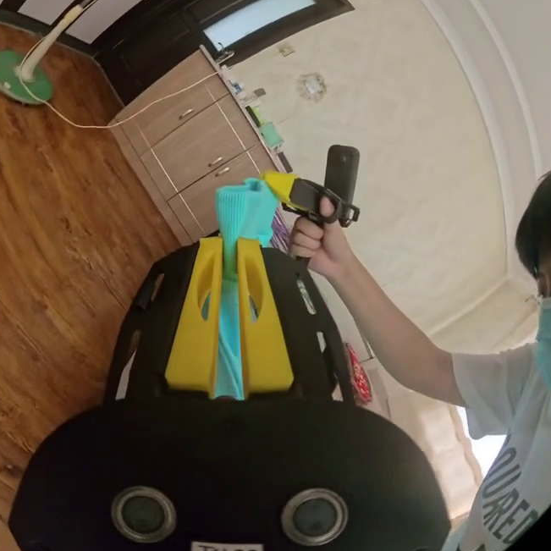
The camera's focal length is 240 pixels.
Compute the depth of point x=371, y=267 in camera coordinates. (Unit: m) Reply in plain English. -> From where the picture was taken, point x=371, y=267 is about 2.04 metres away.
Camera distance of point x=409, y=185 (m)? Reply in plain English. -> Seen from the camera, point x=409, y=185 lies at a depth of 1.73 metres.
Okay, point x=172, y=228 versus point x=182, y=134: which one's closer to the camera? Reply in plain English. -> In this photo, of point x=172, y=228 and point x=182, y=134, the one closer to the camera is point x=182, y=134.
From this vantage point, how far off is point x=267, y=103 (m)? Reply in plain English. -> From where the picture was taken, point x=267, y=103 is about 1.47 metres away.
